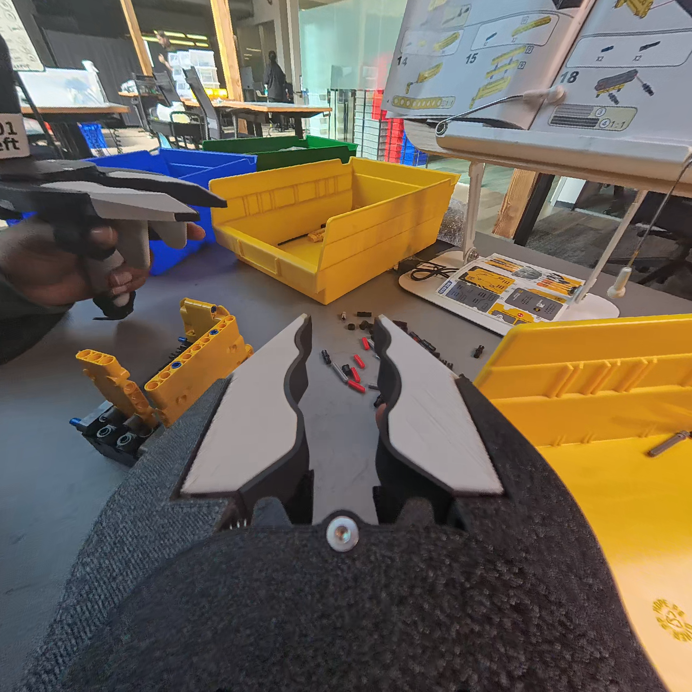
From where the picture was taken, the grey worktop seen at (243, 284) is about 0.374 m away.
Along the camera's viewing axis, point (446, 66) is 0.282 m out.
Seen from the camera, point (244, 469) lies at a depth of 0.066 m.
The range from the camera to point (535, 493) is 0.062 m.
